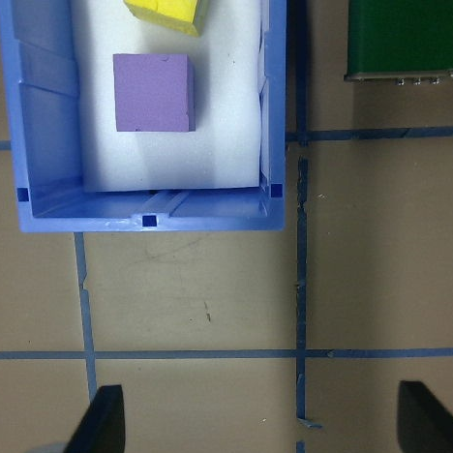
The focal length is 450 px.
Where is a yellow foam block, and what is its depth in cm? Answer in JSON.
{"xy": [179, 15], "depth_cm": 35.1}
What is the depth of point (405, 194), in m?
0.458
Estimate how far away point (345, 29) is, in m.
0.427
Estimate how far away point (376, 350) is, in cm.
49.7
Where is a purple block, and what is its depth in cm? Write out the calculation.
Position in the image: (154, 84)
Edge pixels: (154, 54), (154, 131)
Size in the image = 131 - 54 = 77 px
Real size ≈ 6.0 cm
Distance = focal length × real size / size in the image = 450 × 6.0 / 77 = 35.1 cm
